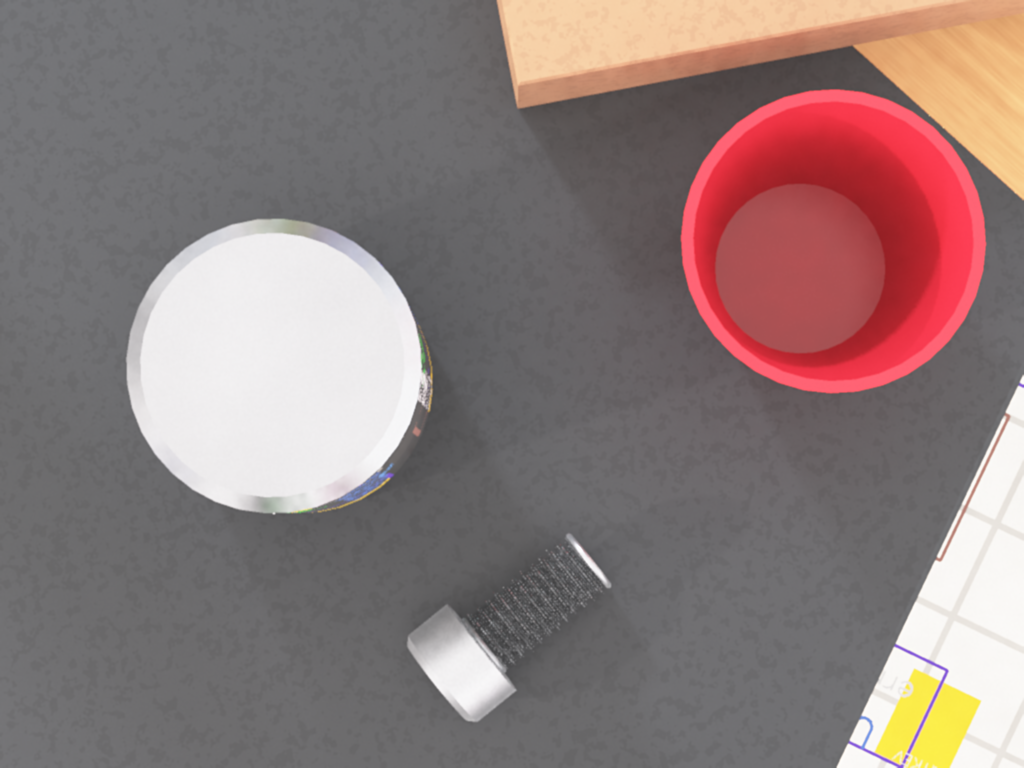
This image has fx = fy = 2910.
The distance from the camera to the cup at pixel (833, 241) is 83.3cm.
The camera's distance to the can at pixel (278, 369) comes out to 72.5cm.
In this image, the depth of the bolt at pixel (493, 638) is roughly 80.9cm.
